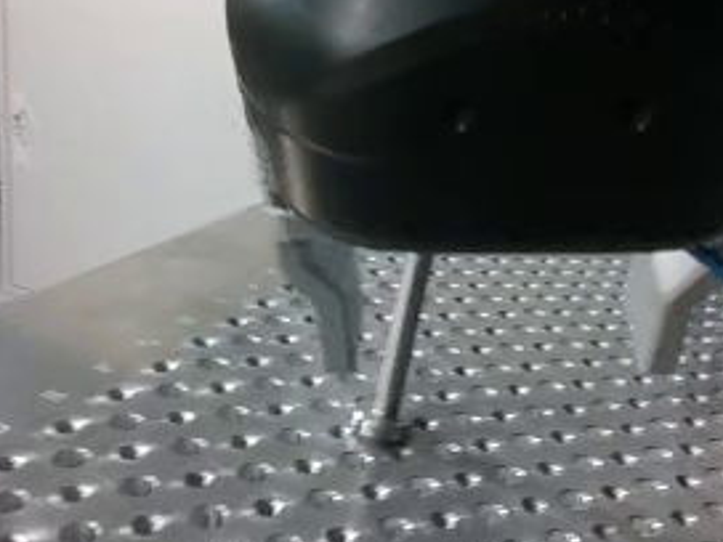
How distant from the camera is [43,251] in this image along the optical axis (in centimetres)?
164.5

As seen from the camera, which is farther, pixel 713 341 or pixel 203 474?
pixel 713 341

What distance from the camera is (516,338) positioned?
1.035 feet

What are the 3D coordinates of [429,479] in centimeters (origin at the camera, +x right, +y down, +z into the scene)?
(1.9, 5.8, 22.3)

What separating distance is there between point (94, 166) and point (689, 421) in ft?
4.62

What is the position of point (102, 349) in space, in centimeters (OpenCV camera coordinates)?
(-8.0, 2.5, 26.0)

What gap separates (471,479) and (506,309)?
125 mm

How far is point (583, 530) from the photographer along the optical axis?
21.2 centimetres

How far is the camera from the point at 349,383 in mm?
263

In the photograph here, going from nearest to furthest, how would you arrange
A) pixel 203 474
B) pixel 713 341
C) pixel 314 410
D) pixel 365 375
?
pixel 203 474 < pixel 314 410 < pixel 365 375 < pixel 713 341

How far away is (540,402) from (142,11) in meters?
1.28

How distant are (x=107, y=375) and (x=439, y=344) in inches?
4.61

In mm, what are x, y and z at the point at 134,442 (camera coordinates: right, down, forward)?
(-60, 46, 220)

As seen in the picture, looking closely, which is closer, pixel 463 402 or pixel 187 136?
pixel 463 402

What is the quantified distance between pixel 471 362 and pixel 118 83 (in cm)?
129.3

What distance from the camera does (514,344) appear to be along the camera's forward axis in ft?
1.02

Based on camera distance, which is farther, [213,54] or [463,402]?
[213,54]

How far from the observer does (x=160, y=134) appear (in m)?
1.45

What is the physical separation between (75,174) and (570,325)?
4.514 ft

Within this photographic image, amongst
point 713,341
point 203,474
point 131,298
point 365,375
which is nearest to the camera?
point 203,474

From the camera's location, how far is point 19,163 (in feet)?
5.25

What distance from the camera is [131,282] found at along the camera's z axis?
307 mm

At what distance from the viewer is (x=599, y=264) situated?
412 millimetres
